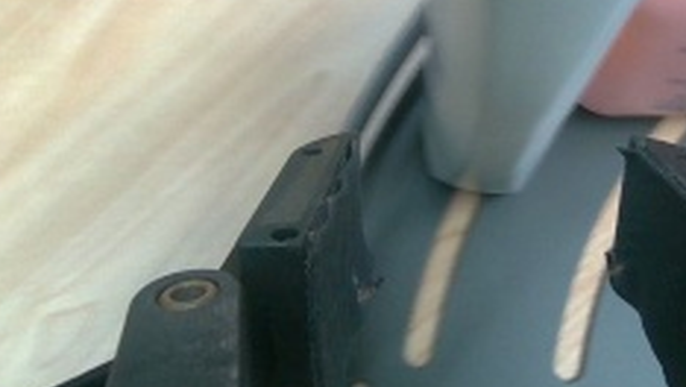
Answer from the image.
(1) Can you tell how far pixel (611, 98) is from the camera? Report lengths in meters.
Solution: It's 0.166 m away.
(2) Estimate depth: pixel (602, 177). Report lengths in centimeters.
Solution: Close to 17.8 cm.
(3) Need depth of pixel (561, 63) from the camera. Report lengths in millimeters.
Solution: About 117 mm from the camera.
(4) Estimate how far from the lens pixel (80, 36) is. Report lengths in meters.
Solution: It's about 0.211 m away.
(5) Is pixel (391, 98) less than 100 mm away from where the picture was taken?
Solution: No.
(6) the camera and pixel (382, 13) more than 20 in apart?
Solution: No.
